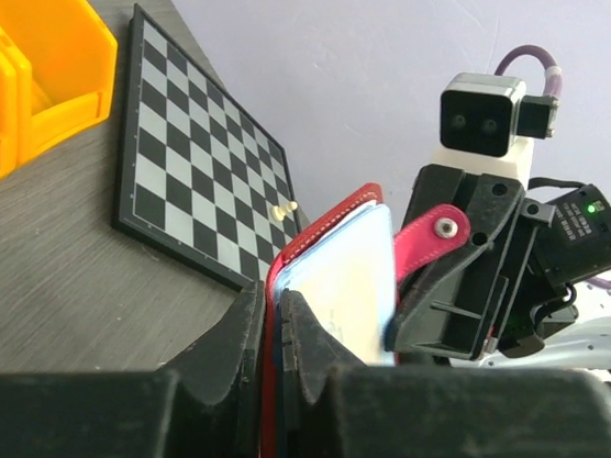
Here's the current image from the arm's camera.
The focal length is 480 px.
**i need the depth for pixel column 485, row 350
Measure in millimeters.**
267

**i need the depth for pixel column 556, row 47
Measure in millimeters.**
668

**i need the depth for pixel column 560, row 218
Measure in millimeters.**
322

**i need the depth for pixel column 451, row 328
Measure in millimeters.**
258

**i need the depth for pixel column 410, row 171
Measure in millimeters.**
763

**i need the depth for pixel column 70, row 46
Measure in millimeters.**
357

